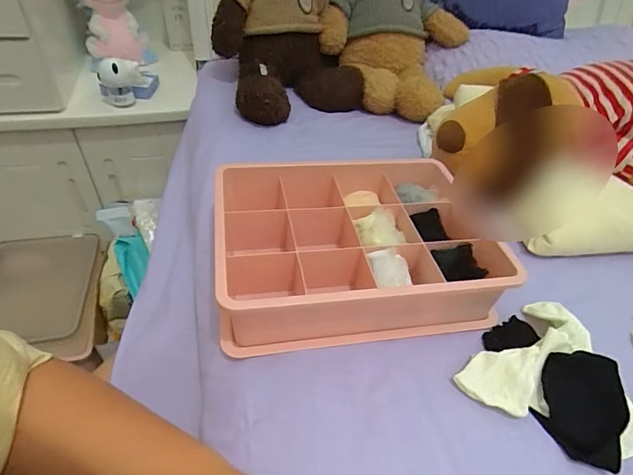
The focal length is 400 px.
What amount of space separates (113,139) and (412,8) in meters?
0.66

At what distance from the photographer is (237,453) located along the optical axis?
13.26 inches

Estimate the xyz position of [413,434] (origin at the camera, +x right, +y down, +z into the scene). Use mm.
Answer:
(82, 167, 340)

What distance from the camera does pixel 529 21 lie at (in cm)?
92.1

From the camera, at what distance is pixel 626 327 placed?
44.3cm

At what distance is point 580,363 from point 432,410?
5.87 inches

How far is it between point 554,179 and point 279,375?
0.43 m

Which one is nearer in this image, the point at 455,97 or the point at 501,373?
the point at 501,373

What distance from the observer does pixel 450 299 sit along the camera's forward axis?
1.235 feet

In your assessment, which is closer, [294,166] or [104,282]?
[294,166]

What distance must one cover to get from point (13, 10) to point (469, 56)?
817mm

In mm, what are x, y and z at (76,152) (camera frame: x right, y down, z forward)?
(-491, -175, 820)

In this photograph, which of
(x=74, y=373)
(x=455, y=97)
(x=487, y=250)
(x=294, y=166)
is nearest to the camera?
(x=74, y=373)

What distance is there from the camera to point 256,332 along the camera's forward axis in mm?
384

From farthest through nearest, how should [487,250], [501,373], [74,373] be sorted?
1. [487,250]
2. [501,373]
3. [74,373]

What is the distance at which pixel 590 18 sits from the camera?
3.757 feet

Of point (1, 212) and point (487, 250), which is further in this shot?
point (1, 212)

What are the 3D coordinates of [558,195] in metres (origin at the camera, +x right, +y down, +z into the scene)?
(0.312, -0.054, 0.515)

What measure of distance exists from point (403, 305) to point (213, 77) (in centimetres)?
76.6

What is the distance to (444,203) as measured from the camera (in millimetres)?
502

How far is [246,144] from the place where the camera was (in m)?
0.73

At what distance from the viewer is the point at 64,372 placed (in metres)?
0.32

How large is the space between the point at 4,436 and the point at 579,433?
44.8cm
